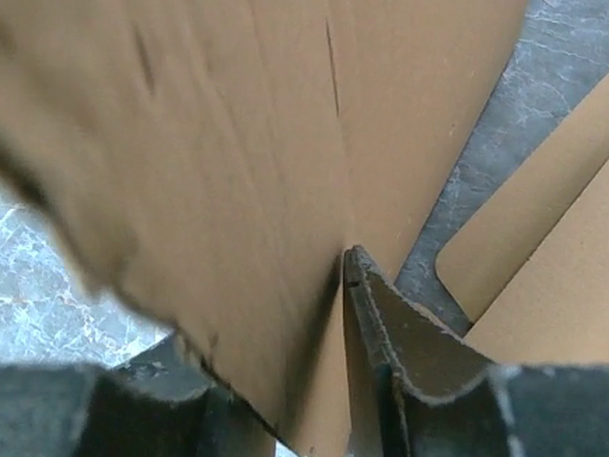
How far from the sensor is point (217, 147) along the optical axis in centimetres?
7.8

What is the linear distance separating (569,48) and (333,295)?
24.8 cm

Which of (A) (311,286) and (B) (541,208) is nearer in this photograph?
(A) (311,286)

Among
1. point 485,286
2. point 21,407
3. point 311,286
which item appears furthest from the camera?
point 485,286

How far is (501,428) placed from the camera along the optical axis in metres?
0.033

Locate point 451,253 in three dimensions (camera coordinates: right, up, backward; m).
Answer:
(0.070, -0.011, -0.287)

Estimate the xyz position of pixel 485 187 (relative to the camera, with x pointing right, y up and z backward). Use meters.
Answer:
(0.089, 0.021, -0.296)

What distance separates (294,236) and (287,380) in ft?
0.090

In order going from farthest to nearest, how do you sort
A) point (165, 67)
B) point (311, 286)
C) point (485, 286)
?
point (485, 286)
point (311, 286)
point (165, 67)

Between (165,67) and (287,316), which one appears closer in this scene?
(165,67)

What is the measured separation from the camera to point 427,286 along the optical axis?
28.3 centimetres

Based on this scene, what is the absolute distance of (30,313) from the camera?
0.319 meters

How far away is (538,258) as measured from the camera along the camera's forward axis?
27.2cm

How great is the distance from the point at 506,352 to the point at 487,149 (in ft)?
0.338

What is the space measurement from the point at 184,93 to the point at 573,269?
24.1 cm

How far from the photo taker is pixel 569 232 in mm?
273

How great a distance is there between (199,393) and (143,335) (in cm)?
25.3

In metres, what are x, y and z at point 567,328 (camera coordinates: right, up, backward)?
(0.113, -0.043, -0.259)

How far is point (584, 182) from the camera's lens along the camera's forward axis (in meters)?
0.286

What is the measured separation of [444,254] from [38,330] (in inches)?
8.17

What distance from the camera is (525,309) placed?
0.264 meters

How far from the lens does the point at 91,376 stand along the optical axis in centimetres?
3.5

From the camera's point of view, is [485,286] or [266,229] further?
[485,286]
